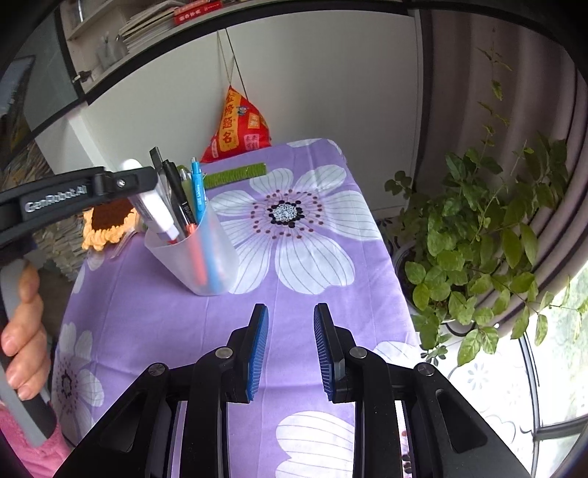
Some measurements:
<question>Is the tube near (x=153, y=210) or the pens near (x=184, y=200) the nearer one?</question>
<answer>tube</answer>
<question>Let me know the depth of the table near (x=147, y=331). Give it in centimetres.</question>
<answer>22.9</answer>
<question>Tell me how far into the scene the cup near (x=195, y=254) sits, measured from the camera. Give it in centimetres.</question>
<answer>19.0</answer>
<question>What depth does the camera see pixel (x=264, y=241) at? Give it in centimetres.</question>
<answer>28.1</answer>
<question>Please tell me the depth of pixel (x=321, y=397) as seen from the camera. Give it in centimetres.</question>
<answer>16.2</answer>
<question>From the cup near (x=195, y=254), how far is the tube near (x=153, y=210)? Give it in centimetres.</question>
<answer>5.7</answer>
<question>distance camera pixel (x=329, y=251)
Give it in centimetres.</question>
<answer>25.4</answer>
<question>Which of the two, pixel (x=114, y=290) or pixel (x=301, y=387), is further from the camera?</question>
<answer>pixel (x=114, y=290)</answer>
